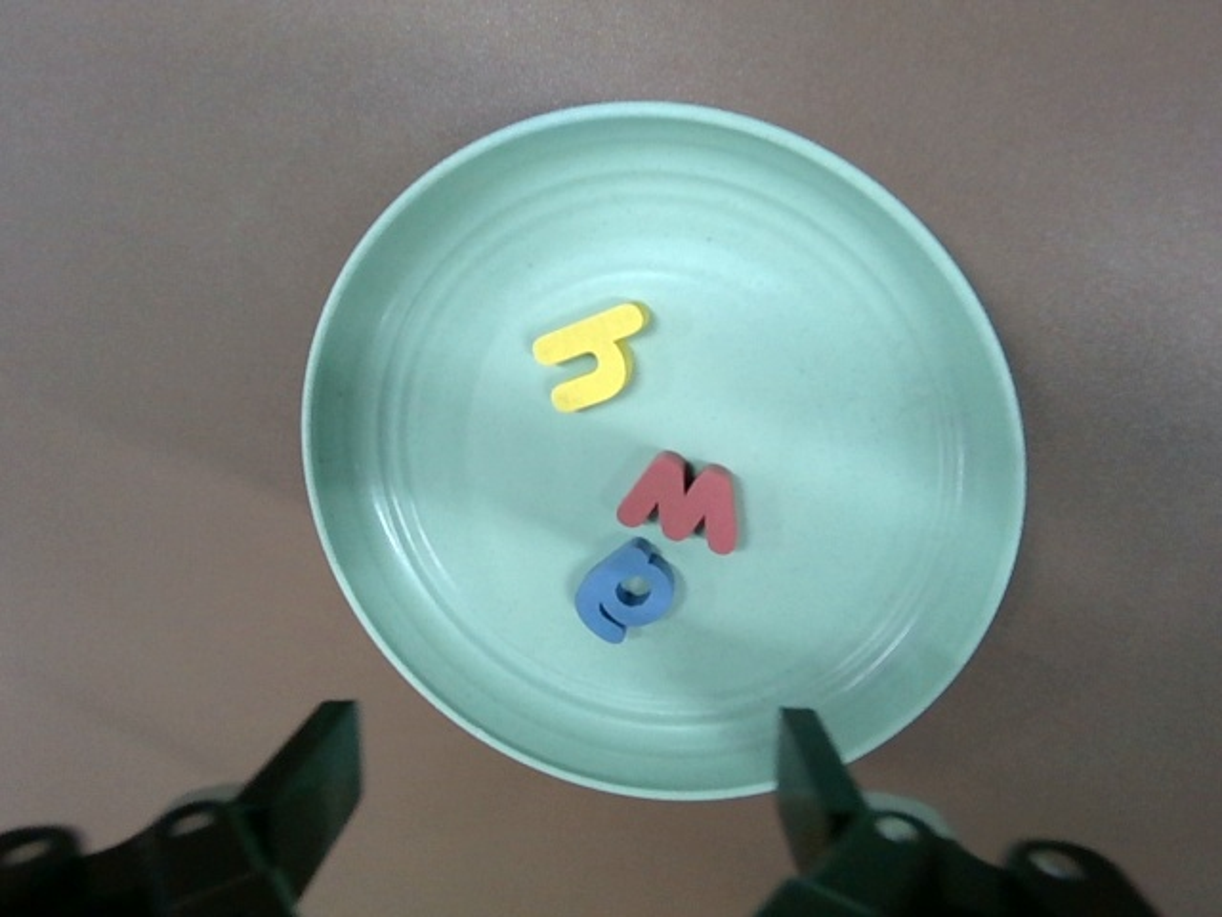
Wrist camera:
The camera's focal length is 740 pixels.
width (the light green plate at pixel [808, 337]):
7.7 inches
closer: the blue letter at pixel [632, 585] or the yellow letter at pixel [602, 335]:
the yellow letter
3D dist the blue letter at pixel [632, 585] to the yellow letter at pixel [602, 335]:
3.2 inches
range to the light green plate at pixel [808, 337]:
7.9 inches
